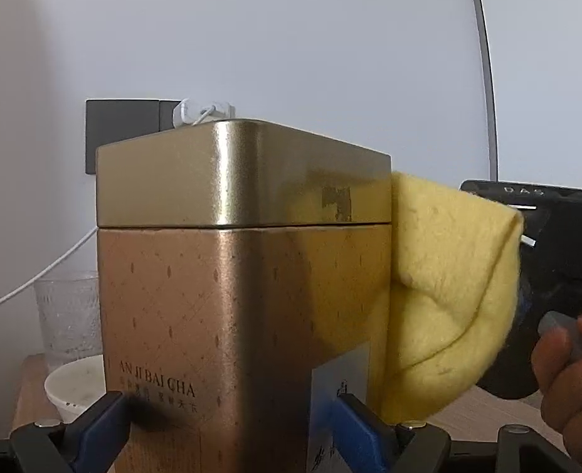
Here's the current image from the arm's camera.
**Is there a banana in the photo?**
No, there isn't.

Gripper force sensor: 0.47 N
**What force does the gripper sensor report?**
0.47 N

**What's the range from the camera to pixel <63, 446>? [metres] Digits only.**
0.093

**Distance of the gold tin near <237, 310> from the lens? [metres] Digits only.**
0.107

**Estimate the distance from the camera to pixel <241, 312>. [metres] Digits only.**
0.107

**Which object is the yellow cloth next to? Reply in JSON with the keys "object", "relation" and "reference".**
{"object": "yellow cloth", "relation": "next to", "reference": "metallic tin"}

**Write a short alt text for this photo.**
A metallic tea tin stands in front of a robot gripper, with a yellow cloth behind it.

